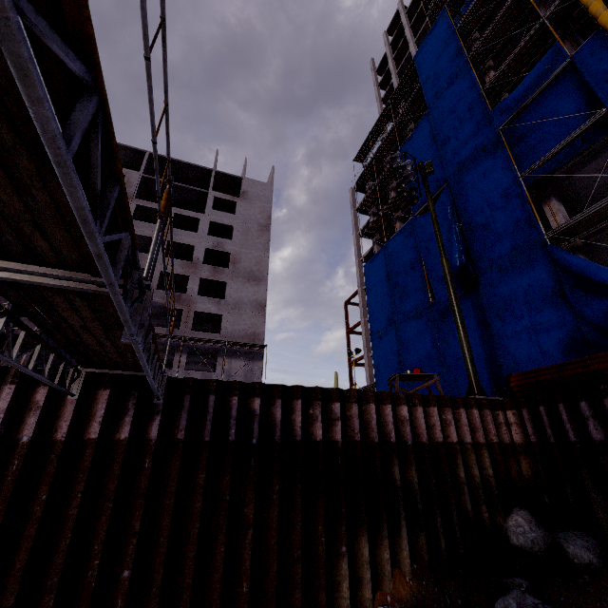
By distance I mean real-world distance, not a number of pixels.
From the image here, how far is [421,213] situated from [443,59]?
1235cm

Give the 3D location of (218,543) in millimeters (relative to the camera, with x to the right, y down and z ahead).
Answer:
(-1563, 4411, 5590)

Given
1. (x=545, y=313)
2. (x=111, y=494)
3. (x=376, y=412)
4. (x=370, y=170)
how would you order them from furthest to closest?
(x=370, y=170)
(x=545, y=313)
(x=376, y=412)
(x=111, y=494)

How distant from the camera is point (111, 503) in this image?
5.30 m

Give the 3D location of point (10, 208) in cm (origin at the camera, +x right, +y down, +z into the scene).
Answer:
(-194, -63, 201)

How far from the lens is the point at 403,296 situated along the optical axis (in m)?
24.7

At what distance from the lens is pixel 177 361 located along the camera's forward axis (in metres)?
29.0

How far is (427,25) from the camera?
128ft

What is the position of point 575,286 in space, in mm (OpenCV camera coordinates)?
(11940, -774, 13383)

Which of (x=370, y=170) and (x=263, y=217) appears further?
(x=263, y=217)

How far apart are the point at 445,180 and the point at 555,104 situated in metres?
7.06

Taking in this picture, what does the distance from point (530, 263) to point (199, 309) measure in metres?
28.0

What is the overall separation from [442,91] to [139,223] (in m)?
31.5

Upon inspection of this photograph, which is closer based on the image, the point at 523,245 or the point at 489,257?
the point at 523,245

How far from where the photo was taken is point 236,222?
38062 mm

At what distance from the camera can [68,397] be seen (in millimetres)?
5648

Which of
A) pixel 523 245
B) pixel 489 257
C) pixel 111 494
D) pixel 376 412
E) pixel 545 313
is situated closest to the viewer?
pixel 111 494

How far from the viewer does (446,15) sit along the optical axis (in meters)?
24.9

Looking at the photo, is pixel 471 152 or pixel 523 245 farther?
pixel 471 152

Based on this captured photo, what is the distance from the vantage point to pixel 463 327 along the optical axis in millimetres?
11188

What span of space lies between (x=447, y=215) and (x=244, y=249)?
2340 centimetres

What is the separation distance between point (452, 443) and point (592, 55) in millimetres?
18806

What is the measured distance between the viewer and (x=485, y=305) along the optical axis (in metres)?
17.4
